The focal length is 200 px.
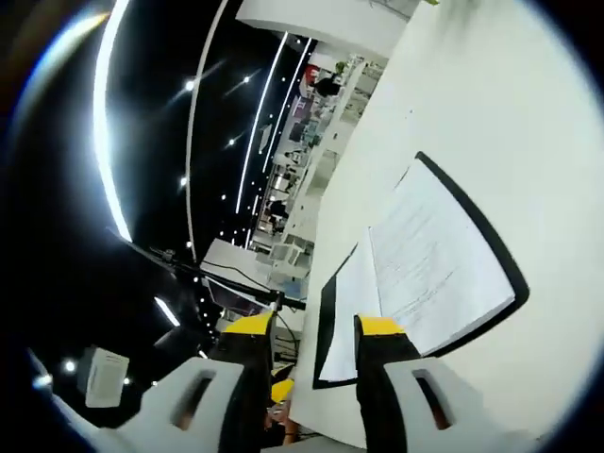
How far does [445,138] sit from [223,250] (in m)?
5.078

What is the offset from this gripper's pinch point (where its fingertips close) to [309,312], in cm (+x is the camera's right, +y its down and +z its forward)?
(-0.7, 23.5, 54.9)

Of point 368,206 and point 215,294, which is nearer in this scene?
point 368,206

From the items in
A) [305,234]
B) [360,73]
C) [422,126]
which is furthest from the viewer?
[305,234]

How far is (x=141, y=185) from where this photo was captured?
2010mm

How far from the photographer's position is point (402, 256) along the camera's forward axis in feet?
0.924

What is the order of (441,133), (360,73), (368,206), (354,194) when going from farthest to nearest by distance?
(360,73), (354,194), (368,206), (441,133)

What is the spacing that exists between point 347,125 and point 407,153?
2034mm

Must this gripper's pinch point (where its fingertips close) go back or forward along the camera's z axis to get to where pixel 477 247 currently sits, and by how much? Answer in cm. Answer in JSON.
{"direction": "forward", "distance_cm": 2.4}

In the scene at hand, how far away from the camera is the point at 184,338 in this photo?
1.341 metres

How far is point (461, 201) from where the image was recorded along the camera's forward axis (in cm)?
19.6

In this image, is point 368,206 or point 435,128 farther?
point 368,206

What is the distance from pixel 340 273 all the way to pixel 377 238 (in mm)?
190

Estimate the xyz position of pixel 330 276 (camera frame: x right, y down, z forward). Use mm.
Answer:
(64, 142, 593)

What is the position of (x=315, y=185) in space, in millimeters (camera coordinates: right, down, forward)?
(93, -721, 3144)

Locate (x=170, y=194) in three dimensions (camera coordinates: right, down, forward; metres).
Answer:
(-2.342, -0.596, 2.713)

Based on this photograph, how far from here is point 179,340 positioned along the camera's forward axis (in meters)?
1.304

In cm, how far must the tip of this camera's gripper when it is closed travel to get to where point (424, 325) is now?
15.0

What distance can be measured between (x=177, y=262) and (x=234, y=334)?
31.21 inches

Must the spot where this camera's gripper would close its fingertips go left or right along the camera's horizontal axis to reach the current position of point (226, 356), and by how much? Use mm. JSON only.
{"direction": "left", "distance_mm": 36}

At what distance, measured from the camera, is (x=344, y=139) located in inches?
86.18

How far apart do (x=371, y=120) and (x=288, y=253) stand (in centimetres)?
297.1

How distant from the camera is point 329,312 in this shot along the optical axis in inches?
19.41

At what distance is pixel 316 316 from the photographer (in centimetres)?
58.3

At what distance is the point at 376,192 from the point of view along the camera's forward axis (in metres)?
0.477

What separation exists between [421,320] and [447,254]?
0.084 metres

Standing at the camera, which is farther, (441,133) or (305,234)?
(305,234)
